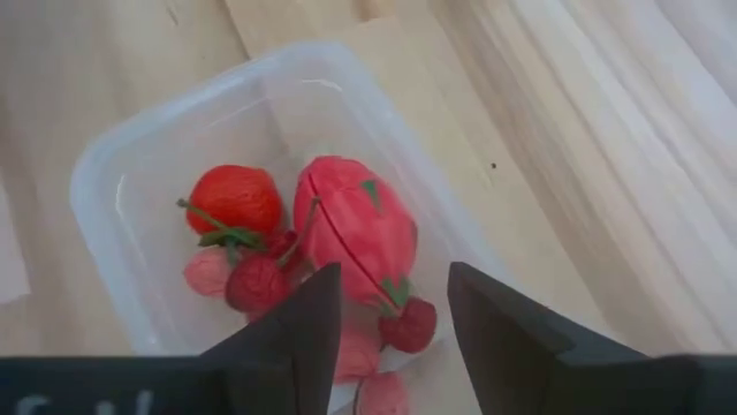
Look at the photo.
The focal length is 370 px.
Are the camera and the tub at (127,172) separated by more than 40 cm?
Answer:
No
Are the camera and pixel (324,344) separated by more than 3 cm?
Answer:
Yes
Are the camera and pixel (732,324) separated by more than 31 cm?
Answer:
No
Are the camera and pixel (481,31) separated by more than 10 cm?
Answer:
Yes
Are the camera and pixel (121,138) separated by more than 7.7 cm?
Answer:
Yes
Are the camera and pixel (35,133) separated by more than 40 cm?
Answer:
No
